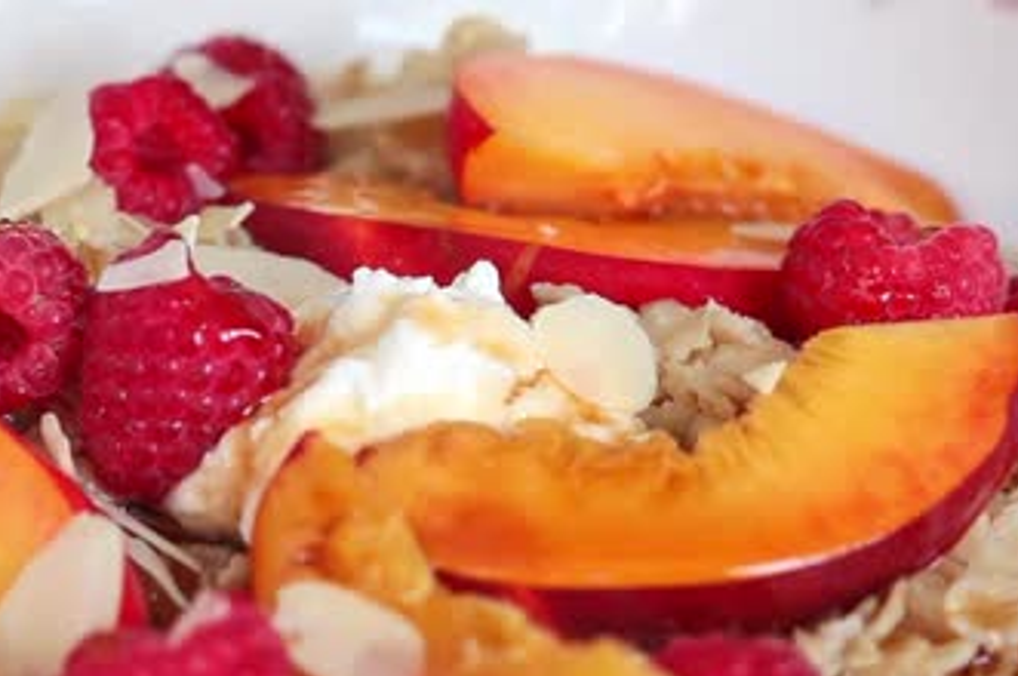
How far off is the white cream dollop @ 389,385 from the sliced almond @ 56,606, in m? Approximately 0.038 meters.
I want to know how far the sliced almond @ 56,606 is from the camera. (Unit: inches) Estimated at 12.3 inches.
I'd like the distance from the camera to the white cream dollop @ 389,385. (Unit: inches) Estimated at 12.8 inches.
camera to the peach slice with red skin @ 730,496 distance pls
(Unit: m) 0.318 meters from the camera.
